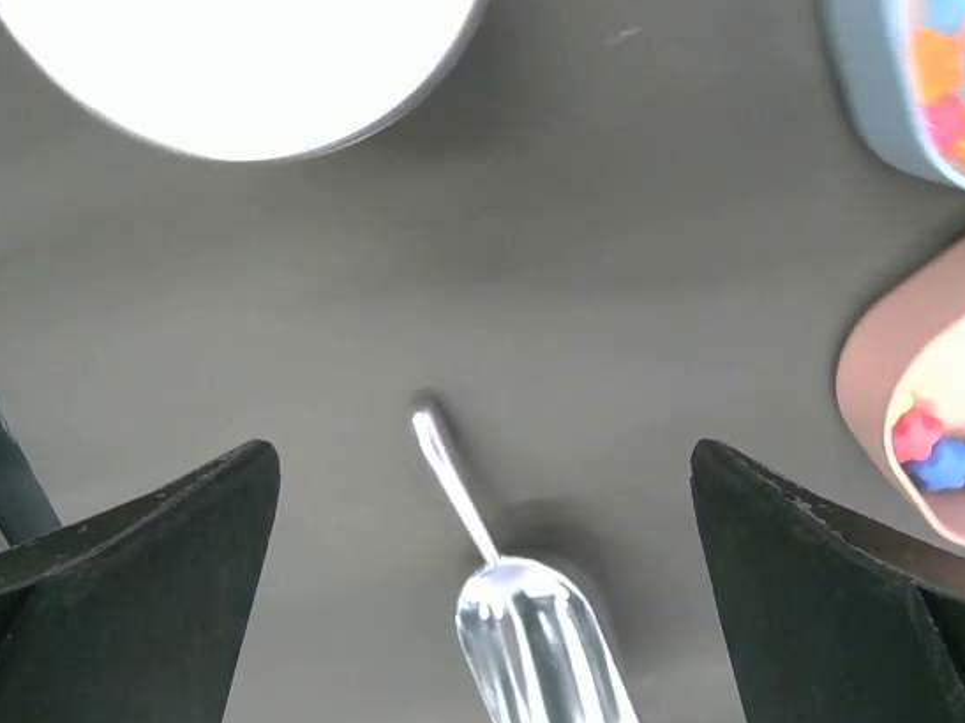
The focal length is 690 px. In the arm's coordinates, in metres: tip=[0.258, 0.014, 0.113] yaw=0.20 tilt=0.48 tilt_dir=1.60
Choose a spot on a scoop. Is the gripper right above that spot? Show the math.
Scoop: pixel (530, 635)
Where the gripper would land: (461, 308)
Error right in the picture ≈ 0.024 m
Error up in the picture ≈ -0.126 m
Picture right, in the arm's axes = (cos(yaw), sin(yaw)) = (cos(0.20), sin(0.20)) = (0.980, 0.199)
Picture up, in the arm's axes = (-sin(yaw), cos(yaw)) = (-0.199, 0.980)
Move = error right × picture right + error up × picture up = 0.024 × (0.980, 0.199) + (-0.126) × (-0.199, 0.980) = (0.049, -0.119) m
Goal = tip + move = (0.258, 0.014) + (0.049, -0.119) = (0.307, -0.105) m
Distance to move = √(0.049² + (-0.119)²) = 0.129 m
Lined up (within 0.02 m)? 0.129 ≥ 0.02, so no
